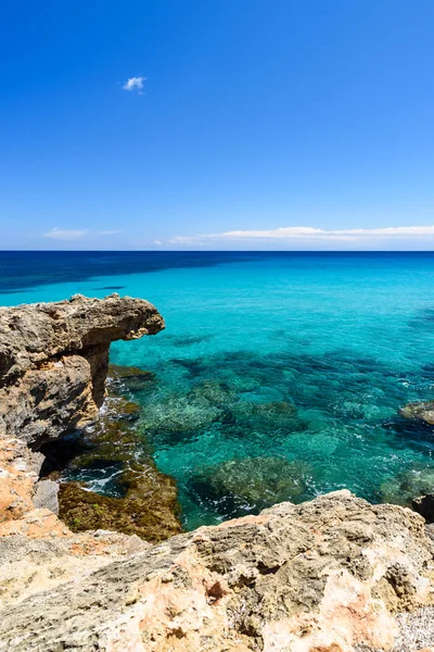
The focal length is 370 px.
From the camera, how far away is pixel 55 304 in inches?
582

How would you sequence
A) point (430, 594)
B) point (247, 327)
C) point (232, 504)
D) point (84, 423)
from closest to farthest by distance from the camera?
point (430, 594)
point (232, 504)
point (84, 423)
point (247, 327)

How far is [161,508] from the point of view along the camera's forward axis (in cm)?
1259

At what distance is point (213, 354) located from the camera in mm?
29531

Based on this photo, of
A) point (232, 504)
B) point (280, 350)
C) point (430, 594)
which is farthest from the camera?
point (280, 350)

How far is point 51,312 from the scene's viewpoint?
1399cm

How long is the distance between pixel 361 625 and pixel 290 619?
32.1 inches

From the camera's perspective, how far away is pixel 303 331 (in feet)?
120

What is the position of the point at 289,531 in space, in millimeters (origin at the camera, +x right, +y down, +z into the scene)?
(1050, 2991, 5320)

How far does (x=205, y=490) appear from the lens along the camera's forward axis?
44.7 ft

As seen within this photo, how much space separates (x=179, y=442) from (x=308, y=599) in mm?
12790

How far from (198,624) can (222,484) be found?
9.98 m

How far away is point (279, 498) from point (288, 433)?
4577 millimetres

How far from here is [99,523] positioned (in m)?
11.5

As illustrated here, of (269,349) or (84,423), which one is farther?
(269,349)

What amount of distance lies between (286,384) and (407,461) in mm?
8820

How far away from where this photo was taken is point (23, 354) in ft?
42.0

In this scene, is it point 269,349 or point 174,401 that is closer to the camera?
point 174,401

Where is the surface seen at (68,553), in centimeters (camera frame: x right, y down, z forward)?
(-295, 452, 727)

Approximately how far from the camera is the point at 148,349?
30922mm

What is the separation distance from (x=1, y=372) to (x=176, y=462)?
755 centimetres

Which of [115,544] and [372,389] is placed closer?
[115,544]

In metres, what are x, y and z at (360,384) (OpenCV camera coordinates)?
(9.04, 3.65, 22.98)
